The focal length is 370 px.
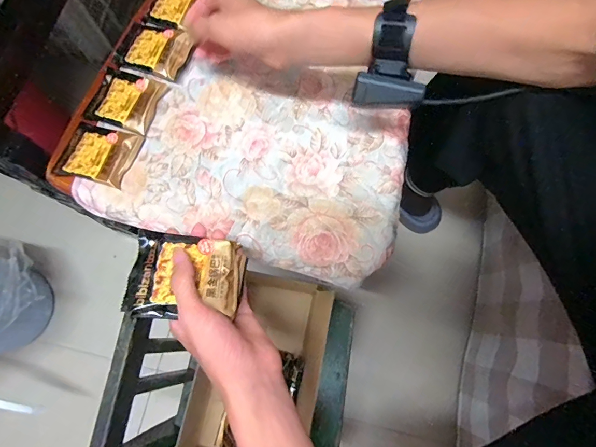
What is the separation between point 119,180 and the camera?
0.454 metres

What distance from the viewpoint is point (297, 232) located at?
1.433ft

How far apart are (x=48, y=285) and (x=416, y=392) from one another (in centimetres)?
87.9

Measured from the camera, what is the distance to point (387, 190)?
458 mm

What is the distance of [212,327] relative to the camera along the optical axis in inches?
11.44

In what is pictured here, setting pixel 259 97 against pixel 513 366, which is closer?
pixel 259 97

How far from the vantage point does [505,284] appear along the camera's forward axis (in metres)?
0.680

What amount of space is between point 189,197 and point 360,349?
0.562 metres

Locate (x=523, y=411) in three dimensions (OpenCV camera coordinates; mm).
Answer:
(330, 275, 539)

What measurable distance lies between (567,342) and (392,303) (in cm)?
38.5

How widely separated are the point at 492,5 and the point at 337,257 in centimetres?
28.0

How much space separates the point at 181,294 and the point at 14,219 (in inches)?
31.11

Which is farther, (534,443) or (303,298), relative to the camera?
(303,298)

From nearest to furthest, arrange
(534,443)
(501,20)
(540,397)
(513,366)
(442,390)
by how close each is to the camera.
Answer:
(501,20), (534,443), (540,397), (513,366), (442,390)

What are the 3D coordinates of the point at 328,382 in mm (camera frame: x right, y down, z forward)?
(50, 262, 608)

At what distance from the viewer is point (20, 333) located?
0.809 m

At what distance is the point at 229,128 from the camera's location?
0.482 metres

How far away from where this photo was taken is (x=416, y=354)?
0.830 m

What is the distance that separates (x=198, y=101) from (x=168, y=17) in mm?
136

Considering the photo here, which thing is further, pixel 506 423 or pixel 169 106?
pixel 506 423

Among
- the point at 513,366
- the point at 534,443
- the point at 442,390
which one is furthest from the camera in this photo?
the point at 442,390

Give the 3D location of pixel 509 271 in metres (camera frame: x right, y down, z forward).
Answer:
(0.387, 0.089, 0.674)

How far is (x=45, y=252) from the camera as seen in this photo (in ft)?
2.878
